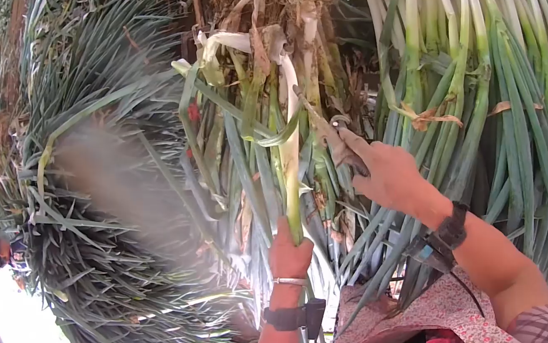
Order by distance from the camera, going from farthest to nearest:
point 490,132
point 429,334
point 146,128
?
point 146,128
point 490,132
point 429,334

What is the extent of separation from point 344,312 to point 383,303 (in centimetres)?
11.5

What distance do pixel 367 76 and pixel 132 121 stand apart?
81.4 centimetres

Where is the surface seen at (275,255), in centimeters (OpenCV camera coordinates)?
(0.1, 13.6, 40.3)

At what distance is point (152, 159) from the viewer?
763 millimetres

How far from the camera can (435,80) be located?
1.387ft

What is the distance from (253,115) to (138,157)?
48.6cm

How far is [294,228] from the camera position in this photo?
1.419 feet

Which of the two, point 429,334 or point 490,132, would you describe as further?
point 490,132

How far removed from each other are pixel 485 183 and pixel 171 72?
0.861m

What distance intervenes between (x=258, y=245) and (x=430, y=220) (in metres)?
0.447

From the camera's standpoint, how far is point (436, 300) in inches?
16.02

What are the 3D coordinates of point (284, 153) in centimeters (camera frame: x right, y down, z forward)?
(1.9, -3.2, 45.4)

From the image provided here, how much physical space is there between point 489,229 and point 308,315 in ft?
0.975

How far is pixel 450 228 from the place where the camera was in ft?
0.828

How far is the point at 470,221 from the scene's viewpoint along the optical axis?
0.810 ft

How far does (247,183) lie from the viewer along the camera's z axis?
576 millimetres

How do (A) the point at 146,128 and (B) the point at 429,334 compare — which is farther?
(A) the point at 146,128

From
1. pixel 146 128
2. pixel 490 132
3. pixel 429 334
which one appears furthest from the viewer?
pixel 146 128

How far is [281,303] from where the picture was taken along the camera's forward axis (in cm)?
35.4

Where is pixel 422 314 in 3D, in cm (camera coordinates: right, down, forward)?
(27.8, 27.0, 37.1)

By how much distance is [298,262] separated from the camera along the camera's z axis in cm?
38.3
